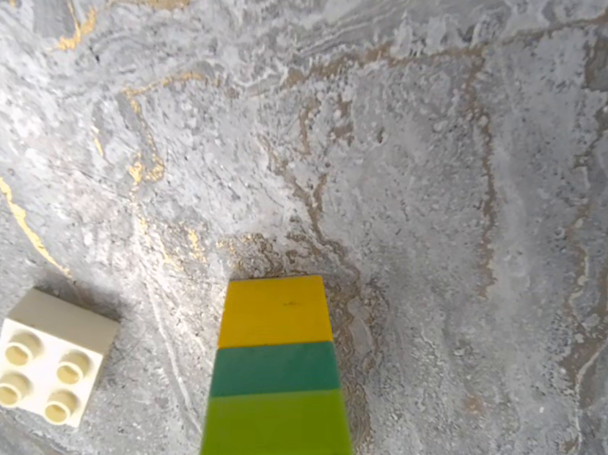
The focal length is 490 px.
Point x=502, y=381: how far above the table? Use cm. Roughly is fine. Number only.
0
